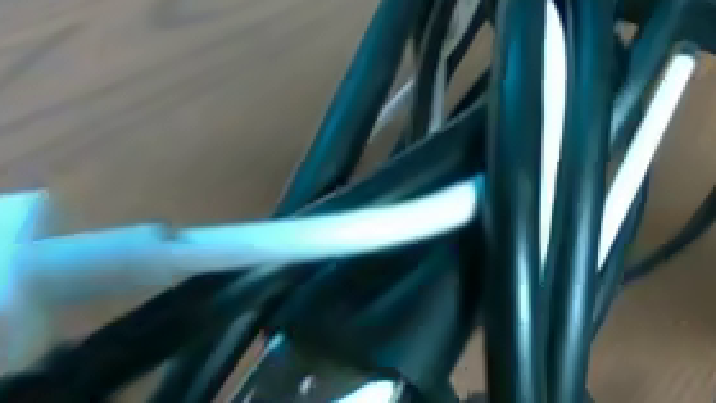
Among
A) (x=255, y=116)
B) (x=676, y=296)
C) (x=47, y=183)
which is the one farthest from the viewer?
(x=255, y=116)

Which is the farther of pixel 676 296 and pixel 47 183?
pixel 47 183

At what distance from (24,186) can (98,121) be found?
0.170 ft

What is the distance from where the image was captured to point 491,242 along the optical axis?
80 millimetres

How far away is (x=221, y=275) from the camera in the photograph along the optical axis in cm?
8.9

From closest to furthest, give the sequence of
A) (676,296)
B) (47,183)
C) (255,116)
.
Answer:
1. (676,296)
2. (47,183)
3. (255,116)

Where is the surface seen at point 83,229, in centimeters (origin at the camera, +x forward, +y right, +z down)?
(41.6, -12.4, 1.2)

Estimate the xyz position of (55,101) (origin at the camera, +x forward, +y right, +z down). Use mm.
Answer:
(472, -157, -54)

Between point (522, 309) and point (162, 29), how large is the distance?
0.470m

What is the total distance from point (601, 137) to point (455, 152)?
1.5 centimetres

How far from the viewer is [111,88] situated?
0.480 meters

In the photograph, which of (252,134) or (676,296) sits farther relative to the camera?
(252,134)

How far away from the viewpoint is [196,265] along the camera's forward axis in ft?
0.293

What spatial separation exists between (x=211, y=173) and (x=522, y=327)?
378 millimetres

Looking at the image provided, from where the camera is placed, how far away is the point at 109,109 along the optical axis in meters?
0.469

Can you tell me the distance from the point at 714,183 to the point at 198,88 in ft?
0.970

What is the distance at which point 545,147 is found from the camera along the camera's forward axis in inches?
3.18

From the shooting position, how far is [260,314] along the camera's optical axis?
3.45 inches

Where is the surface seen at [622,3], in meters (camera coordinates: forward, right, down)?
(0.101, 0.033, -0.025)

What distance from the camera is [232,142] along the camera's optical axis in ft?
1.501

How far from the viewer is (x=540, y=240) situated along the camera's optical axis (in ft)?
0.259

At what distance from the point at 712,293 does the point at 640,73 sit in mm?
346
